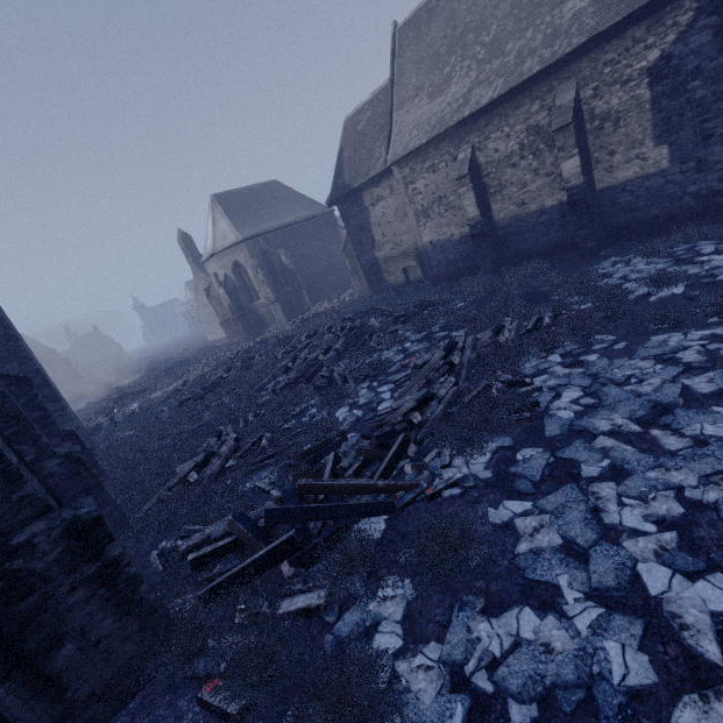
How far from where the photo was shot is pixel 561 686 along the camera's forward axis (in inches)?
115

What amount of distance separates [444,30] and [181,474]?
21571mm

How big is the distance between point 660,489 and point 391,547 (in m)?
3.13

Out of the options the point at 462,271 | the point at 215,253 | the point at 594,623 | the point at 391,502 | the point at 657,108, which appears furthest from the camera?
the point at 215,253

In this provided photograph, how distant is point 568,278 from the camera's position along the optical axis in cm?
1178

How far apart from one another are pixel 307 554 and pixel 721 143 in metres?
16.3

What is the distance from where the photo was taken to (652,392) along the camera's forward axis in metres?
5.65

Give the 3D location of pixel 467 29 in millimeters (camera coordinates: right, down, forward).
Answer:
(4642, -14527, 16252)

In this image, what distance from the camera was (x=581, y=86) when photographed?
42.8 feet

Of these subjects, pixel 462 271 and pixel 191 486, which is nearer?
pixel 191 486

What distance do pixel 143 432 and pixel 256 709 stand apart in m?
14.0

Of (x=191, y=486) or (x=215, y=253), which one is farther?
(x=215, y=253)

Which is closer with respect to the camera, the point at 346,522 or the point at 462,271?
the point at 346,522

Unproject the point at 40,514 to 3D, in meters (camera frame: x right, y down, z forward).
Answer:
(-3.37, 1.60, 3.91)

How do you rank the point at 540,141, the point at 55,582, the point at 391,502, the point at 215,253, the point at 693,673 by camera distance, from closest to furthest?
the point at 693,673 < the point at 55,582 < the point at 391,502 < the point at 540,141 < the point at 215,253

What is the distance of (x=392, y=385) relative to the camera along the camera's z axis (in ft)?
32.9

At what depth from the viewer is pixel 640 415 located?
5.31 m

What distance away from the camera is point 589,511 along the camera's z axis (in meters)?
4.23

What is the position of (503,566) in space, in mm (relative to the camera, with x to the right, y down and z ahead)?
(1567, 2260, 4122)

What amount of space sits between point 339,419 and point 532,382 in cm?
452

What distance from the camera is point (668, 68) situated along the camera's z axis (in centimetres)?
1142

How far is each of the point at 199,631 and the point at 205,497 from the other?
3.33m

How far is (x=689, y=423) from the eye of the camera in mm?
4853
